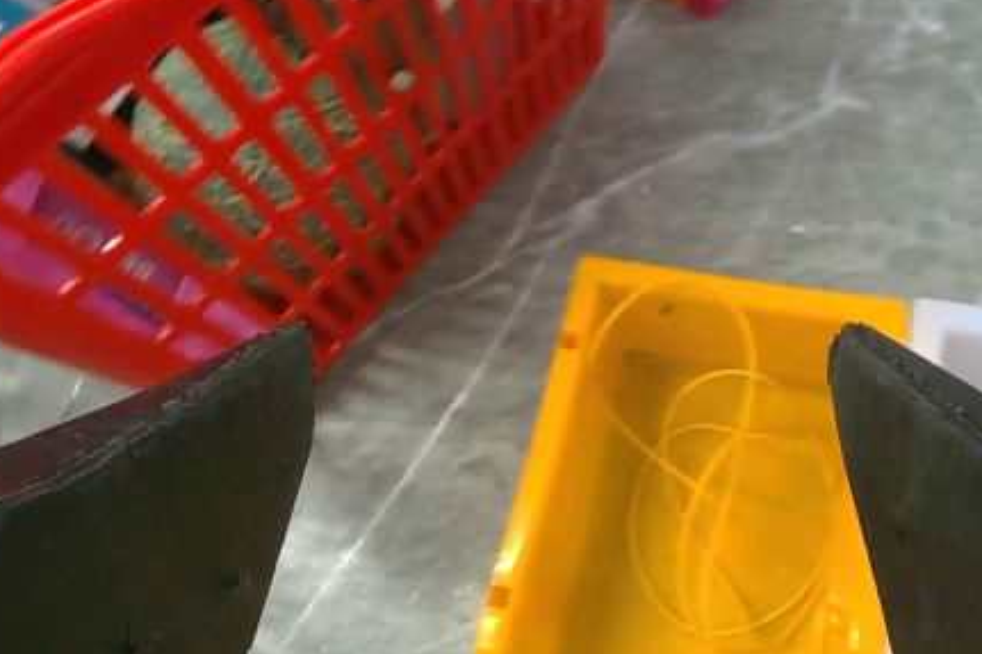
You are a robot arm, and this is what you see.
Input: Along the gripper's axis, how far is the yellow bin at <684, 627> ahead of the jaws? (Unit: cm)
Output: 2.1 cm
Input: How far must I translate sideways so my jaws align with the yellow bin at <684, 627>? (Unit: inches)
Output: right: 1.4 in
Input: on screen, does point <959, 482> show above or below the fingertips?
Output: below
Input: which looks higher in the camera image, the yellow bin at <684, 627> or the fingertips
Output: the fingertips
